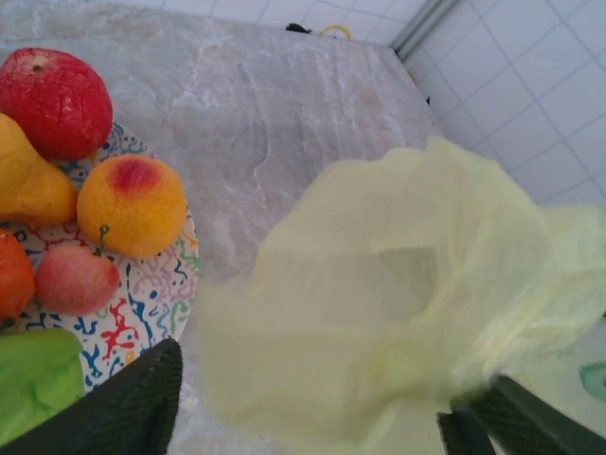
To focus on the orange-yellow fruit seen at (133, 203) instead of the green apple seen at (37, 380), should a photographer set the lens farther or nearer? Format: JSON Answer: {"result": "farther"}
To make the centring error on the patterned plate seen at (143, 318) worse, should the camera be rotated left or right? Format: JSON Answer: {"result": "right"}
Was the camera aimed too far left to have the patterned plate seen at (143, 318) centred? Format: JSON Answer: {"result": "no"}
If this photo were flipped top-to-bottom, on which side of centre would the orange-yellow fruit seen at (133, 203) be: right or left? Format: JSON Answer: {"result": "left"}
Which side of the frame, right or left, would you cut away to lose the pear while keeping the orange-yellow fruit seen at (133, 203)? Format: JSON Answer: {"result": "left"}
